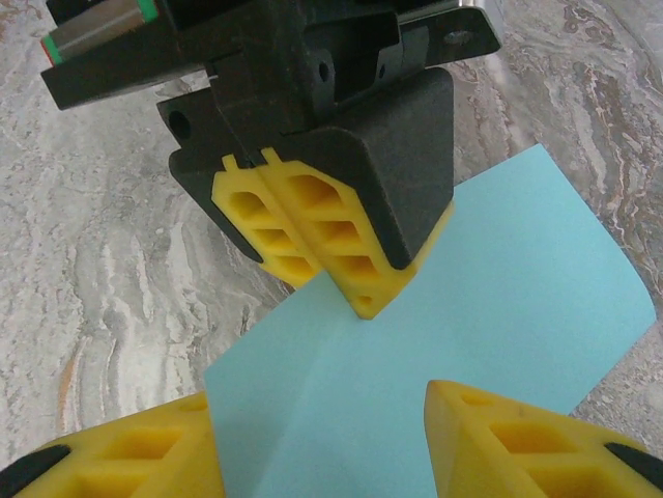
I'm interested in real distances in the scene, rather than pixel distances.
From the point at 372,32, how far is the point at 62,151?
140mm

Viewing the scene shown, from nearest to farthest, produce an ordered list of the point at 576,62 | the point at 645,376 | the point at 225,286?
the point at 225,286
the point at 645,376
the point at 576,62

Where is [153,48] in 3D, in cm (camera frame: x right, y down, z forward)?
(-3.2, -3.6, 7.1)

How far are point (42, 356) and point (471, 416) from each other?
5.11 inches

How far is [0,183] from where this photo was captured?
150mm

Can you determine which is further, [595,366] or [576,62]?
[576,62]

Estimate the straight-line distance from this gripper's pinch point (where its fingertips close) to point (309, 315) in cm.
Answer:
2.3

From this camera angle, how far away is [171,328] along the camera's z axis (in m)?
0.140

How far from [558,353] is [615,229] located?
0.090 meters

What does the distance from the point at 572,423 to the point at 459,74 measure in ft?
0.729

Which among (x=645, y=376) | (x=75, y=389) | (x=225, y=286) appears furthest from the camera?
(x=645, y=376)

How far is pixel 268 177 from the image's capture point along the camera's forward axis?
8.3cm

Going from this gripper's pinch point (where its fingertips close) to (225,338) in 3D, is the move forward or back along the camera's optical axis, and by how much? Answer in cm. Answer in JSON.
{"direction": "forward", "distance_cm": 4.9}

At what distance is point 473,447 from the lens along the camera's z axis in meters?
0.065

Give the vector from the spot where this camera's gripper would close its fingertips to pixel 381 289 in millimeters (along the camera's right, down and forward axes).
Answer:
(11, -25, 8)

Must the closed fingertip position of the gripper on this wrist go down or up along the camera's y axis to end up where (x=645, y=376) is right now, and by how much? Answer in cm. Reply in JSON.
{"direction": "down", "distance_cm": 1.9}

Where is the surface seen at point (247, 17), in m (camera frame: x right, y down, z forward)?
(-0.013, -0.035, 0.060)

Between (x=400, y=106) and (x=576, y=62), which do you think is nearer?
(x=400, y=106)

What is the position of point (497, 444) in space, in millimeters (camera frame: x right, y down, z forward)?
(26, 31, 63)

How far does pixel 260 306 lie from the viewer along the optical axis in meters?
0.150

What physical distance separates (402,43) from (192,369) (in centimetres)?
11.6

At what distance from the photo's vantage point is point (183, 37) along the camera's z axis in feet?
0.220

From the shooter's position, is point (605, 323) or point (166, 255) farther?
point (605, 323)

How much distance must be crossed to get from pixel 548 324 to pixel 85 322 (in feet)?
0.579

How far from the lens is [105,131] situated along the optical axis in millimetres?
171

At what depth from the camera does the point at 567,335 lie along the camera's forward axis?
0.168 m

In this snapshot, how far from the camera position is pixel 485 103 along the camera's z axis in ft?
0.771
